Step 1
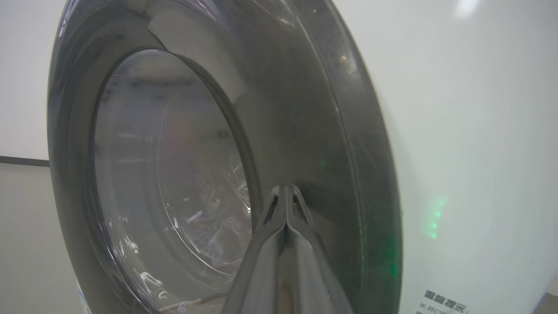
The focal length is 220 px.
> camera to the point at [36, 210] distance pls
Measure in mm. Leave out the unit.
800
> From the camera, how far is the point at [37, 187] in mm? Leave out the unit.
912
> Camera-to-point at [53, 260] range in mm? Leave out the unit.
604
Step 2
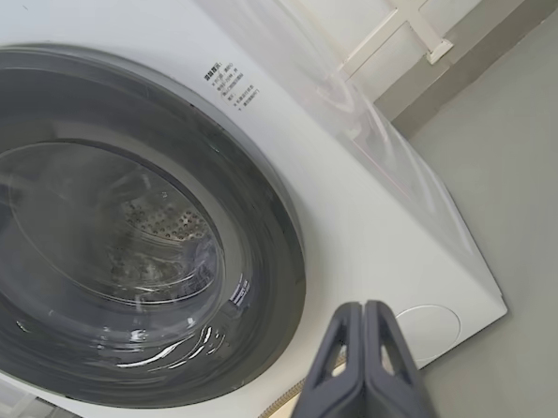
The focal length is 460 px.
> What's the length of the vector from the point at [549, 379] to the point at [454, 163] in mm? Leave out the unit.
561
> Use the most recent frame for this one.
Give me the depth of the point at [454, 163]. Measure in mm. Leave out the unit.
953
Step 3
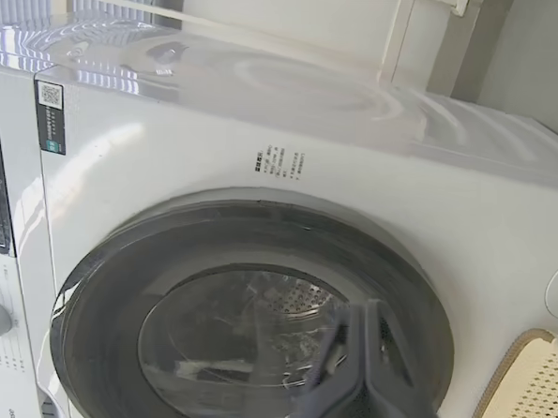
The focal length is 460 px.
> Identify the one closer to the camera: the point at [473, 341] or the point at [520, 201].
point at [520, 201]
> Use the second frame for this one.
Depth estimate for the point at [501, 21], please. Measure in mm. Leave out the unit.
1077
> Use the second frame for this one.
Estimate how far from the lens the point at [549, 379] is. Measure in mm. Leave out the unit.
478
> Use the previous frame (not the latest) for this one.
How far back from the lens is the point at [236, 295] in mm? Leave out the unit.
535
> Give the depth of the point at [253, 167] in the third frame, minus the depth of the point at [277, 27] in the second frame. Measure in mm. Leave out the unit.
-139
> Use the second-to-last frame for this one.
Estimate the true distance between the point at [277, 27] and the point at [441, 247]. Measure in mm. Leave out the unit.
336
